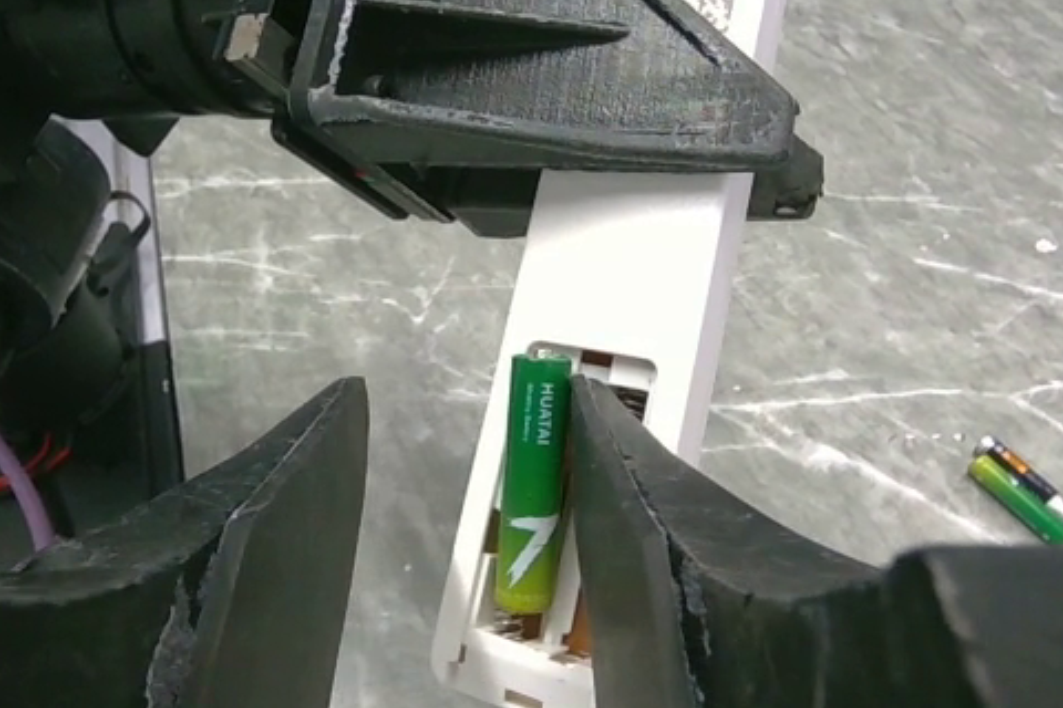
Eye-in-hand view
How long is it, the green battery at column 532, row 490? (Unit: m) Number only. 0.043
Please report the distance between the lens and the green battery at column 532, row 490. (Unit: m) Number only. 0.142
